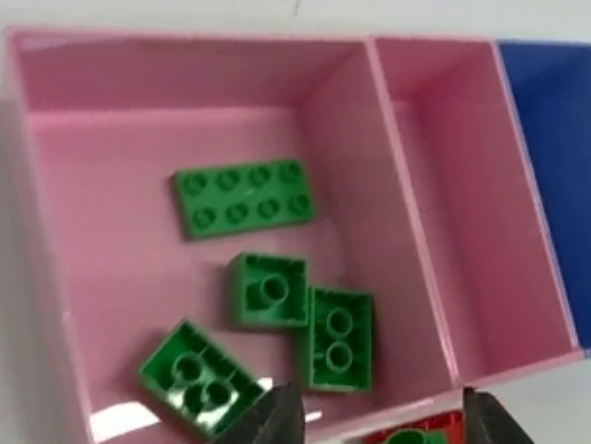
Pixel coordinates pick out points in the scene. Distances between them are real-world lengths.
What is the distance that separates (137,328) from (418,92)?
0.200 meters

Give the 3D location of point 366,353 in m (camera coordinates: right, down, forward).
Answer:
(0.033, 0.062, 0.356)

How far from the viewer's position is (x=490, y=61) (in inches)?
15.04

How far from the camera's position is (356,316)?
0.365 metres

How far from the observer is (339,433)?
28.8cm

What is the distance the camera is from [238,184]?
0.365 metres

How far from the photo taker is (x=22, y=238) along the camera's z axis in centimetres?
33.7

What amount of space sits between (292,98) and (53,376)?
173 millimetres

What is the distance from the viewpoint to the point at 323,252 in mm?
383

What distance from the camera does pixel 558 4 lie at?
1.713ft

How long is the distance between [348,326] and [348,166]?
76 mm

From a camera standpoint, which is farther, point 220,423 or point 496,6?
point 496,6

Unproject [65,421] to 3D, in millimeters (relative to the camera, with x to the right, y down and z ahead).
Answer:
(-91, 80, 313)

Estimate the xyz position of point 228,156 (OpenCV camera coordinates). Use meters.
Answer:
(-0.031, -0.030, 0.382)

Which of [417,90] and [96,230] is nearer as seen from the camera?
[96,230]

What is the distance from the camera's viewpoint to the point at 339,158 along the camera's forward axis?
37.8 centimetres

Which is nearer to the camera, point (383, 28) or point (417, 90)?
point (417, 90)

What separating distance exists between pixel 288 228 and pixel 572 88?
18.6 cm

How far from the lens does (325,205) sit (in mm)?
391

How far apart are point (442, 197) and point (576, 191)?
3.20 inches

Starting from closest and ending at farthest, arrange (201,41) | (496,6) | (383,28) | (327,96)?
(201,41) < (327,96) < (383,28) < (496,6)

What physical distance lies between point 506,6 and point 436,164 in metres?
0.143

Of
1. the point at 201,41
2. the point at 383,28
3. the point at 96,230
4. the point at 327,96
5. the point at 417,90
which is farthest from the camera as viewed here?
the point at 383,28
